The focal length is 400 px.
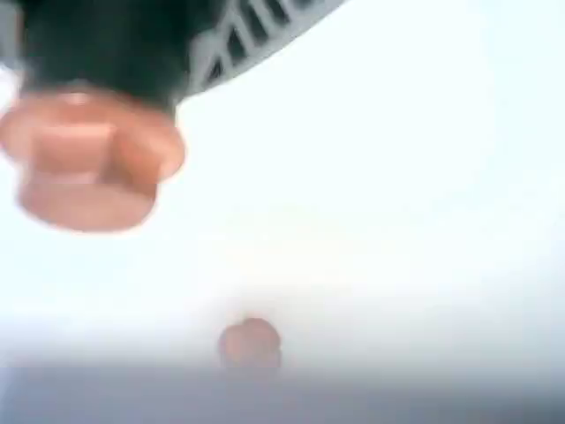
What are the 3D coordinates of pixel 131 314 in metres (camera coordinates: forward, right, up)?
(0.240, -0.087, -0.065)

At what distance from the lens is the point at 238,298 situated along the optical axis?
24.3 centimetres

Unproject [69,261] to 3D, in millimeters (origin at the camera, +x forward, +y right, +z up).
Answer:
(265, -137, -37)

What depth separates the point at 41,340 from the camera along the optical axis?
23.2 centimetres

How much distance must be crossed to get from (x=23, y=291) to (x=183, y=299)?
103mm

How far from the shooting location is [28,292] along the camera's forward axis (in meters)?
0.252

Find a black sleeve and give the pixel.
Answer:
[98, 45]

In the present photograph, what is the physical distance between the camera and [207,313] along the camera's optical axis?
23.8cm

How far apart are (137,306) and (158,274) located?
0.075 ft

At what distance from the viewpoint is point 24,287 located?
0.254 metres

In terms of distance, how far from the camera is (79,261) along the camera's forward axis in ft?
0.868

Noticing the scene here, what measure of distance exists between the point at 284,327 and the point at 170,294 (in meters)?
0.073

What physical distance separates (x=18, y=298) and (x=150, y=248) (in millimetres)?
84

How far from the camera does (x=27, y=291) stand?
0.830 ft

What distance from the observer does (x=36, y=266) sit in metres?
0.264
